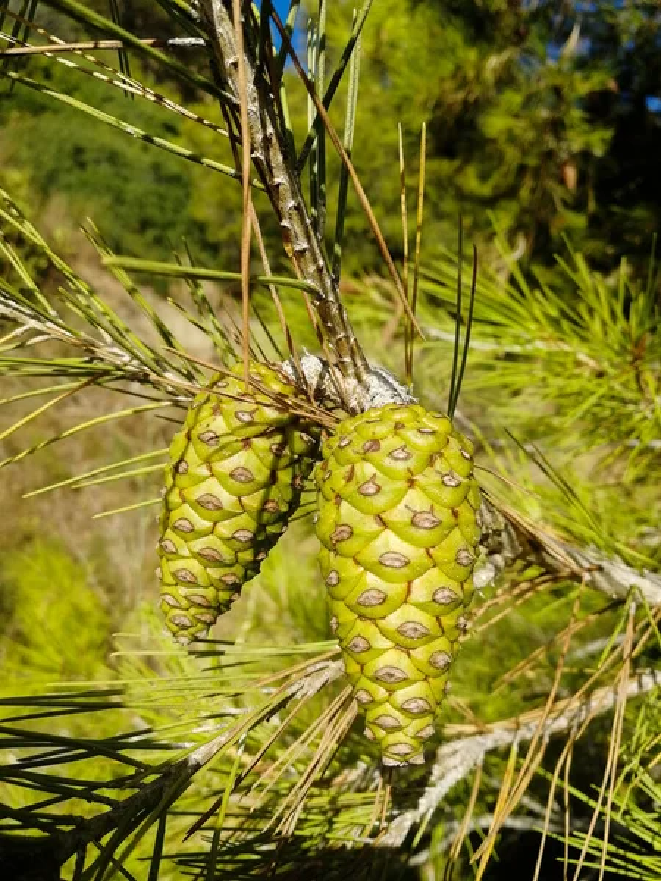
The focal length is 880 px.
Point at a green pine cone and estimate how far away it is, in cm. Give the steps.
Pixel: (398, 563)
Edge pixels: (395, 404), (401, 762)
Span in the image = √((401 − 395)² + (762 − 404)²) = 358 px
Real span ≈ 9.0 cm
Depth = focal length × real span / span in the image = 880 × 9.0 / 358 = 22.1 cm
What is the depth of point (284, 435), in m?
0.254
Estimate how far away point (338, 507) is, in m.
0.224
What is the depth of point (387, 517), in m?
0.219
